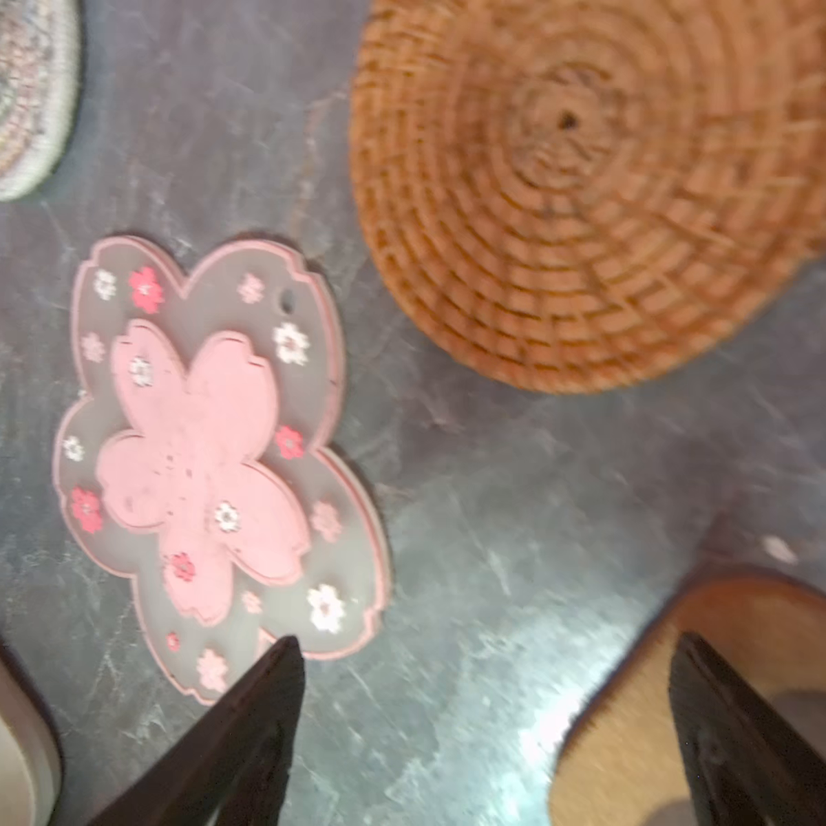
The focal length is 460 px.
Measured along the approach axis, the fingertips are short of the tan rattan coaster at pixel (611, 162) by 4 cm.
Getting the TCP in line with the tan rattan coaster at pixel (611, 162) takes 3 cm right and 9 cm up.
In the photo, the pink flower coaster at pixel (212, 503) is found to the left of the gripper.
For the fingertips to be even with the pink flower coaster at pixel (212, 503), the arm must advance 6 cm.
